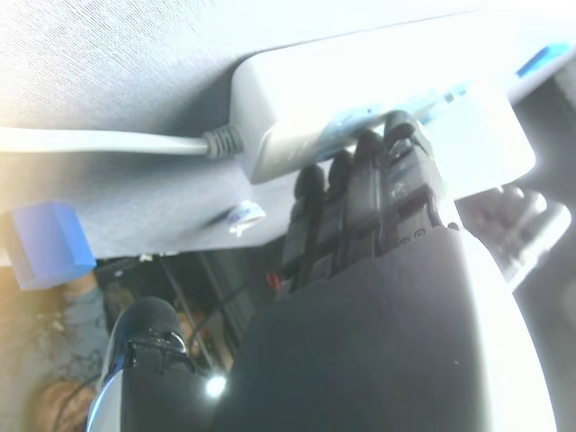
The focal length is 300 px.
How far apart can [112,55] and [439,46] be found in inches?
5.69

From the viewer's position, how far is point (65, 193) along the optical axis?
0.465ft

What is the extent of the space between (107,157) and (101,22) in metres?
0.07

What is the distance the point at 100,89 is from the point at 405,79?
0.12 meters

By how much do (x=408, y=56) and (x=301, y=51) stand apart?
5.5 centimetres

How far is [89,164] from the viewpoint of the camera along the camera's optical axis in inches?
5.13

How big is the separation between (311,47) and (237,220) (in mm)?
206

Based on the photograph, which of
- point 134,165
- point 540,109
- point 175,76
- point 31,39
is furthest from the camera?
point 540,109

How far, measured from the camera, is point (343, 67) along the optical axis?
0.12 meters

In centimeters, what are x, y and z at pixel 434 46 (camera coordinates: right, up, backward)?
(6.3, 9.2, -14.7)

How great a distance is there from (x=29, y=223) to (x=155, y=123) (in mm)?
78

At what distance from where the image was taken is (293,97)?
0.373ft

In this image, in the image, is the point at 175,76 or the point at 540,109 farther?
the point at 540,109

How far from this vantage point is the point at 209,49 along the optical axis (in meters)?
0.10

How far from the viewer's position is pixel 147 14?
0.08 meters

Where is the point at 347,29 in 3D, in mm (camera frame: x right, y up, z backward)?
(17, 87, -127)

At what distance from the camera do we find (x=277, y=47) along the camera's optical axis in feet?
0.39

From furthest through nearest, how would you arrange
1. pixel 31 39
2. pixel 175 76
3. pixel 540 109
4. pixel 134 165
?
pixel 540 109 → pixel 134 165 → pixel 175 76 → pixel 31 39

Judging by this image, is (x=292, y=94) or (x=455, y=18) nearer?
(x=292, y=94)

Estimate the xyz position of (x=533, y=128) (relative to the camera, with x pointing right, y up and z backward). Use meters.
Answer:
(0.441, 0.199, -0.574)

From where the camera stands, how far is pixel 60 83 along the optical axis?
0.09 m

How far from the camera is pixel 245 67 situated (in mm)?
113

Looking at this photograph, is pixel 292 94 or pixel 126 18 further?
pixel 292 94
